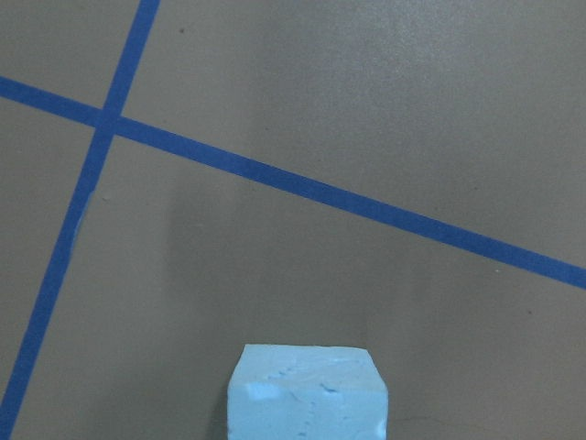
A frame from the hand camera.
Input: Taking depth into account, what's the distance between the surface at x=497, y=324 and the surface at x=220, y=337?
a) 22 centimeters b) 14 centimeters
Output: b
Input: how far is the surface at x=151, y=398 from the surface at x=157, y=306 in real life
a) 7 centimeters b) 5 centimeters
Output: b
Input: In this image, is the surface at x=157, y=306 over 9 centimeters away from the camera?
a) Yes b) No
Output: a
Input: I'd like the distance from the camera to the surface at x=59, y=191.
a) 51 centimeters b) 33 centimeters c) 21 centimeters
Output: c
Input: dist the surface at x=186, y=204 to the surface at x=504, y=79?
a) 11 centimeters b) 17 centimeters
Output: b
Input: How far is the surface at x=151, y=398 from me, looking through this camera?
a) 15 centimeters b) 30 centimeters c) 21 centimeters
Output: c
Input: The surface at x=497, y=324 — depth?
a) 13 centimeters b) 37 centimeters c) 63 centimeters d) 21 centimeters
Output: d
